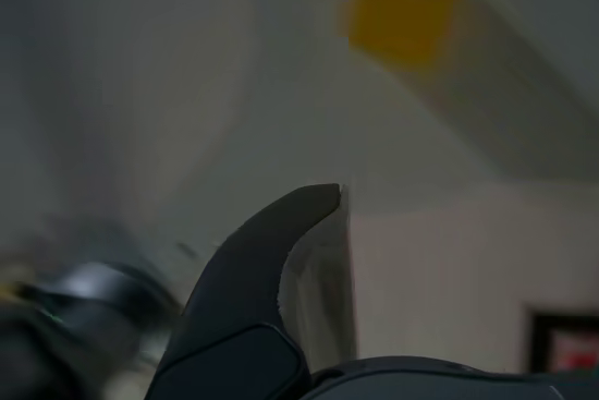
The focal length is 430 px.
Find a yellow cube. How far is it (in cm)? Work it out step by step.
Location: (401, 12)
Edges: (347, 18), (452, 18)
Size in pixels = 452 − 347 = 105 px
True size ≈ 5.3 cm
Distance from the camera = focal length × true size / size in pixels = 430 × 5.3 / 105 = 21.7 cm
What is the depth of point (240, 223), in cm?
29.1
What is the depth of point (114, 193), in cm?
31.2
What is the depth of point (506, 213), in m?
0.24
